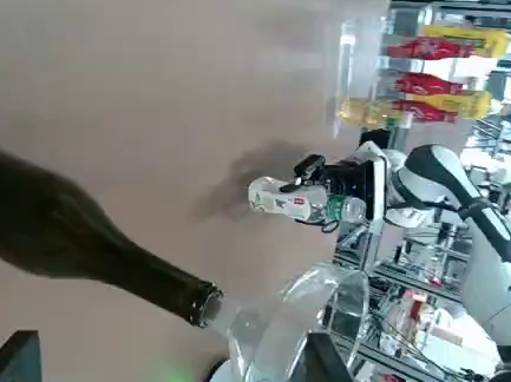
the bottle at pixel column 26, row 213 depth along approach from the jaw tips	0.202 m
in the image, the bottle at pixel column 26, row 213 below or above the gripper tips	above
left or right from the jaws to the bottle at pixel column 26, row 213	left
